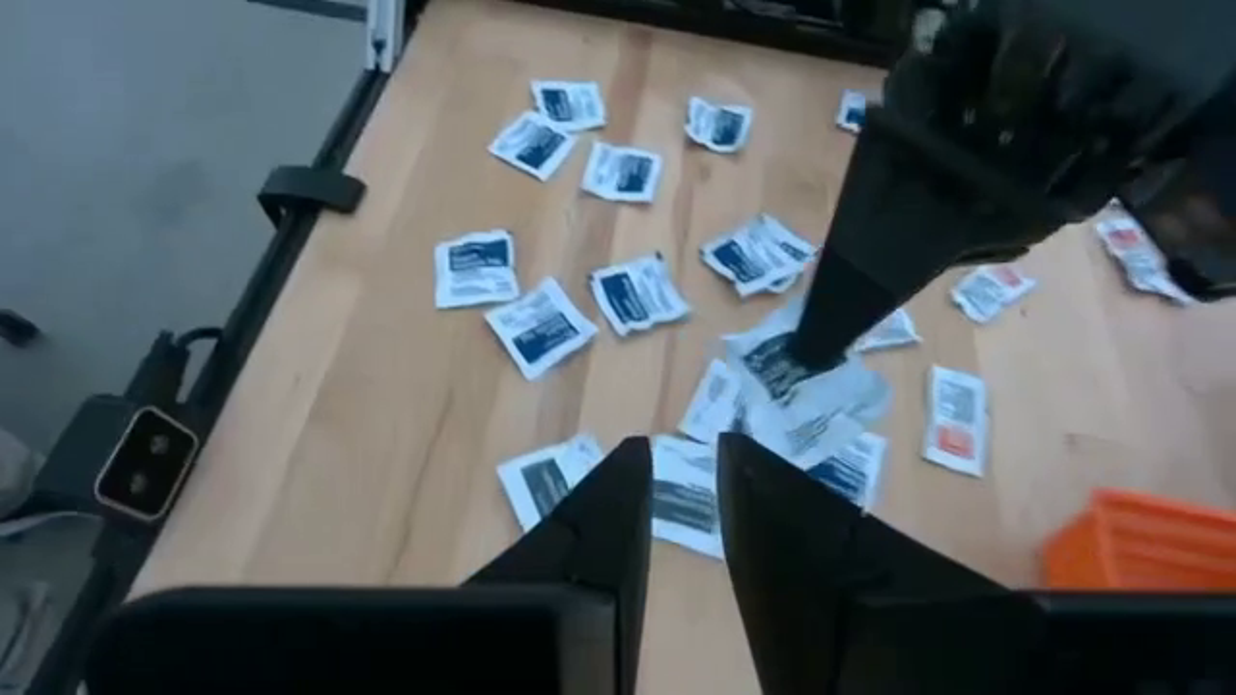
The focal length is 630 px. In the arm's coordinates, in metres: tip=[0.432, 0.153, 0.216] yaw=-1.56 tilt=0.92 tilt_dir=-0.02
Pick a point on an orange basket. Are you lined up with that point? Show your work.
Orange basket: at (1144, 543)
Where the gripper would land if it went straight down: (617, 635)
Offset right in the image: about 0.263 m
Offset up in the image: about 0.043 m
Image right, in the arm's axes = (cos(yaw), sin(yaw)) = (cos(-1.56), sin(-1.56)) = (0.011, -1.000)
Image up, in the arm's axes = (-sin(yaw), cos(yaw)) = (1.000, 0.011)
Move = offset right * image right + offset up * image up = 0.263 * (0.011, -1.000) + 0.043 * (1.000, 0.011) = (0.046, -0.263) m
Target = tip + move = (0.432, 0.153) + (0.046, -0.263) = (0.478, -0.110) m
Distance to move = sqrt(0.046^2 + (-0.263)^2) = 0.267 m
Lined up (within 0.02 m)? 0.267 >= 0.02, so no
